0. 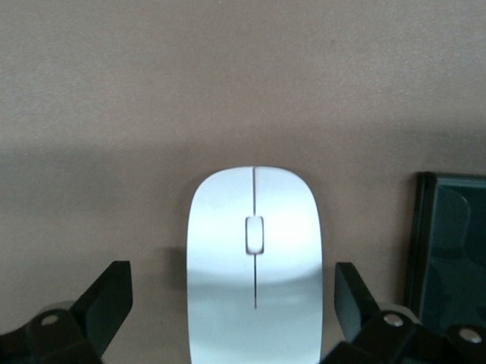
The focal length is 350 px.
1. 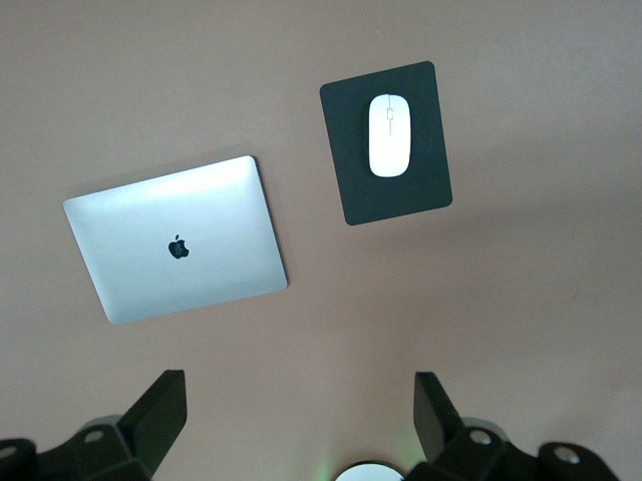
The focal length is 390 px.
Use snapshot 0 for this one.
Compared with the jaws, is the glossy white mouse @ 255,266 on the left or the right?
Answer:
Right, as far as I can tell.
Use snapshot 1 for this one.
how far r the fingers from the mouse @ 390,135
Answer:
It measures 44.1 centimetres.
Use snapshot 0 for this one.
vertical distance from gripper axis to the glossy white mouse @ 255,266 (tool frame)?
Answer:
The glossy white mouse @ 255,266 is 2.1 centimetres up.
